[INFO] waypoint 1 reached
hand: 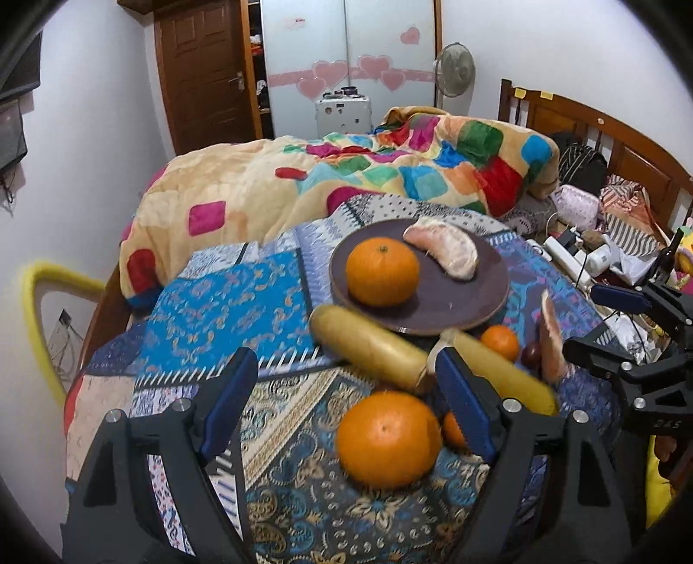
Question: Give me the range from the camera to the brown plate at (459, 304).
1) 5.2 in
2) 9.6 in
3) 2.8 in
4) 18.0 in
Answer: 2

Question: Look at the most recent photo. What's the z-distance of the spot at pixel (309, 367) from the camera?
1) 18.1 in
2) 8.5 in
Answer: 2

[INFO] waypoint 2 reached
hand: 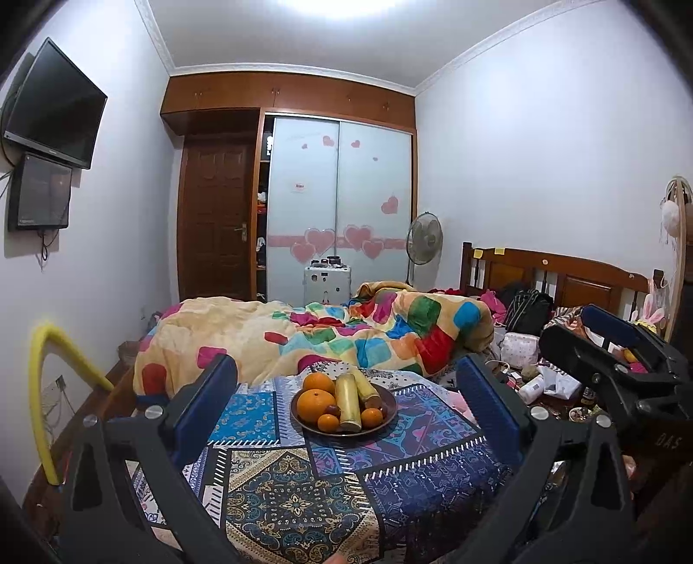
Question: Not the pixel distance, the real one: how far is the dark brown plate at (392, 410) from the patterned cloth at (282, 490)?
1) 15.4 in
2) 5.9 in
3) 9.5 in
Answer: 3

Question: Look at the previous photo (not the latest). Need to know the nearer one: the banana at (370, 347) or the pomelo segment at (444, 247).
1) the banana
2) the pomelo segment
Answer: 1

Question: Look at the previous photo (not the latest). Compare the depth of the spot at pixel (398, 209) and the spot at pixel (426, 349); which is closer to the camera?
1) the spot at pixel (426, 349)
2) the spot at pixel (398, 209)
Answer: 1

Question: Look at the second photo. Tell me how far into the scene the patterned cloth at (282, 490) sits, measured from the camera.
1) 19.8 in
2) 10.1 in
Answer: 2

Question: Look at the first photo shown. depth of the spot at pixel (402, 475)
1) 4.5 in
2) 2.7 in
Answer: 1

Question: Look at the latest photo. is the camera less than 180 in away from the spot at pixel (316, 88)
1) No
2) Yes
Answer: 2

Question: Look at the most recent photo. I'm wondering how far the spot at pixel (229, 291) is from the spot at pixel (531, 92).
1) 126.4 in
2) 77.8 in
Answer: 1

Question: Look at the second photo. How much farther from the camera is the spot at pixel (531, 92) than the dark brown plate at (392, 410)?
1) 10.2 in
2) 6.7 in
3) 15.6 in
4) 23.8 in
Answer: 4

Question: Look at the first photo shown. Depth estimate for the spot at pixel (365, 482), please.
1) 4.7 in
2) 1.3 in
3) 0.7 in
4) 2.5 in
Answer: 1

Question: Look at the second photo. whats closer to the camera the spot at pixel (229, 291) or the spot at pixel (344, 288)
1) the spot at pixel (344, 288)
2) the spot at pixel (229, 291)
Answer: 1

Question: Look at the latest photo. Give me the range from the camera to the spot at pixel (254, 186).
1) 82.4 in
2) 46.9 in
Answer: 1

